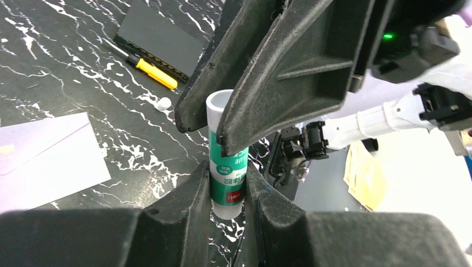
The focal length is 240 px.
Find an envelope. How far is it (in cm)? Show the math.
Pixel: (53, 166)
Opposite edges: (41, 120), (56, 199)
Apparent span = √((56 - 41)² + (199 - 120)²) = 80 px
True span ≈ 11.0 cm
Depth = focal length × true span / apparent span = 240 × 11.0 / 80 = 33.0 cm
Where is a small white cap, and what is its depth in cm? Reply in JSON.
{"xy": [164, 103], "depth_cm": 43.8}
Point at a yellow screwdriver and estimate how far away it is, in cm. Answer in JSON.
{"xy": [136, 61], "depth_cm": 43.1}
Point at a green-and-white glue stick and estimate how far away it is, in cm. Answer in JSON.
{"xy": [228, 167], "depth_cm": 11.3}
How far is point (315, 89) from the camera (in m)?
0.129
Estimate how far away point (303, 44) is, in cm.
10.6
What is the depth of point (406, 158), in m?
2.503
